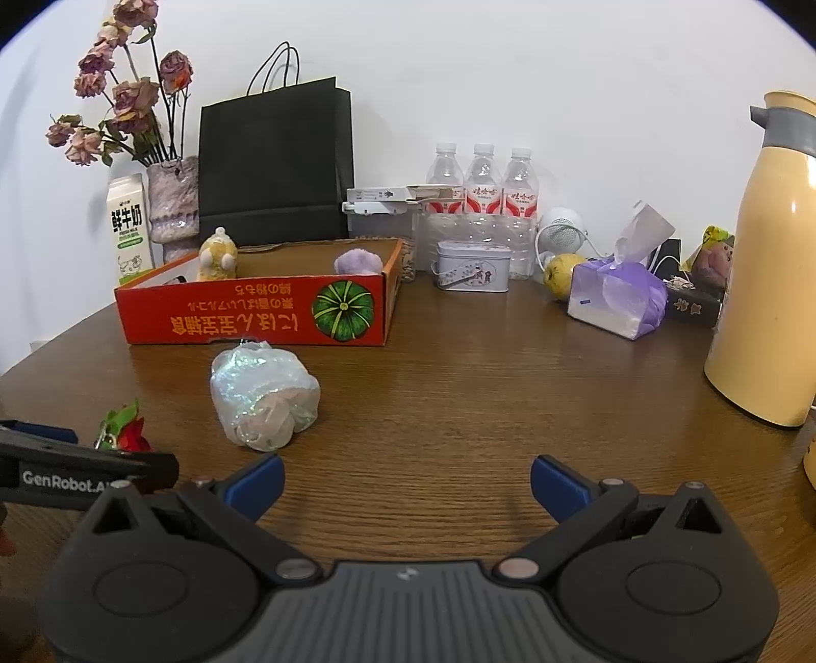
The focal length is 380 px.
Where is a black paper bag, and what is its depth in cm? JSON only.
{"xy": [276, 163], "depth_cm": 48.9}
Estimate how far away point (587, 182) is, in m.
0.560
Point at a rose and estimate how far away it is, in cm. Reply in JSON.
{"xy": [125, 429], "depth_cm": 16.9}
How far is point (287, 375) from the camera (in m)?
0.213
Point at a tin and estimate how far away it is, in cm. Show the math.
Pixel: (472, 265)
Edges: (432, 264), (510, 266)
Apparent size = √((510 - 432)² + (266 - 264)²) = 78 px
Real size ≈ 11.3 cm
Depth = focal length · real size / apparent size = 380 · 11.3 / 78 = 55.1 cm
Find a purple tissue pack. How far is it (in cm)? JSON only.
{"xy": [615, 299], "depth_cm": 39.1}
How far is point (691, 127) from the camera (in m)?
0.465
